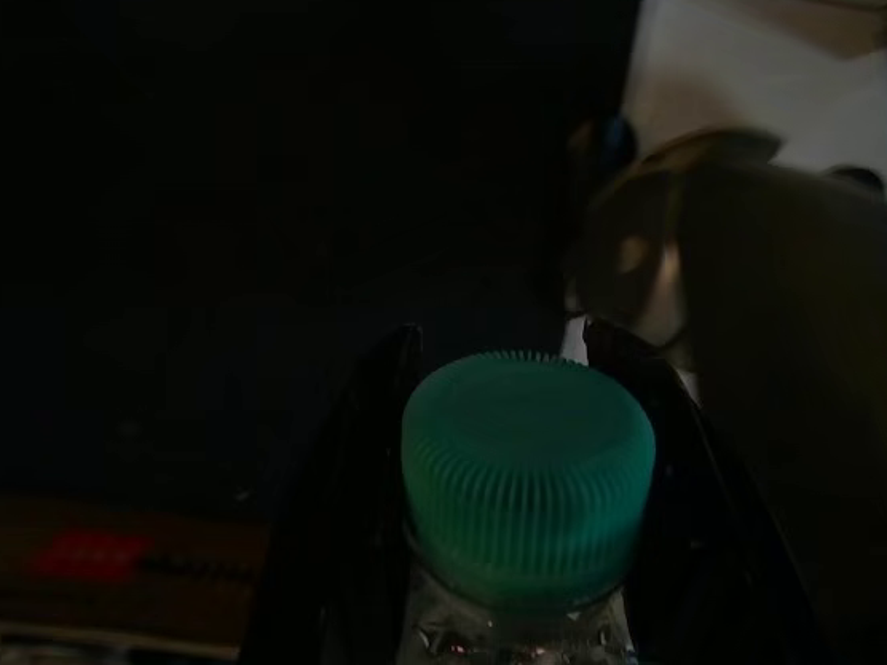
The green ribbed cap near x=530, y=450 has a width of 2.7 cm.
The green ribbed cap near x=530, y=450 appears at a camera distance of 6.9 cm.
